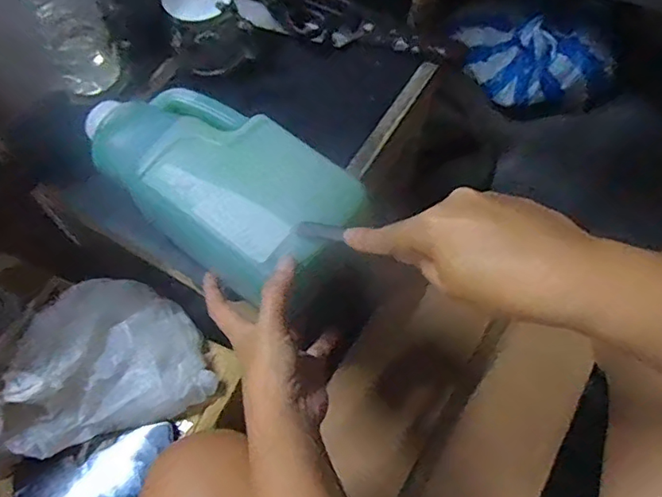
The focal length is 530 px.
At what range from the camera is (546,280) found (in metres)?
0.276

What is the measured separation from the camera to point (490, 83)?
3.701 feet

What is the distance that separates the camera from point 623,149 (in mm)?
1224

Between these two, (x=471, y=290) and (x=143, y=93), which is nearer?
(x=471, y=290)

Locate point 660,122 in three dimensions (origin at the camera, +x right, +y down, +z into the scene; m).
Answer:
(0.732, -0.280, 1.203)

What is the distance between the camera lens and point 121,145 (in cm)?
46.5

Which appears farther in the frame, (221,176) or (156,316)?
(156,316)

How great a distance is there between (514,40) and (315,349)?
3.068 ft

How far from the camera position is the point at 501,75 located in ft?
3.658

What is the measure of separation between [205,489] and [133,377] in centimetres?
23.0

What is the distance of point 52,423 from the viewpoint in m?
0.525

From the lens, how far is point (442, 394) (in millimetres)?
636

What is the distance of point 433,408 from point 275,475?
0.341m

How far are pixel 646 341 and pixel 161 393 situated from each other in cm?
45.1

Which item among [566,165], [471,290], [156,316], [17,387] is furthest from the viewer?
[566,165]

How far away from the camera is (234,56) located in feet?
1.955

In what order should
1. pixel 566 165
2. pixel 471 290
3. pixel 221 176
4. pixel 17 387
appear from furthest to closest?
pixel 566 165, pixel 17 387, pixel 221 176, pixel 471 290

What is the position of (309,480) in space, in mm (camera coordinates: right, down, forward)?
(-13, 143, 323)

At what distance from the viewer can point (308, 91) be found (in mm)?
612

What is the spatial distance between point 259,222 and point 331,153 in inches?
10.06

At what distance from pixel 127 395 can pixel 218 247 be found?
22.9 centimetres

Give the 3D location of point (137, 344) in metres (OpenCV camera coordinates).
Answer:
(-0.200, 0.100, 0.550)

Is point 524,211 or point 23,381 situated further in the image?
point 23,381
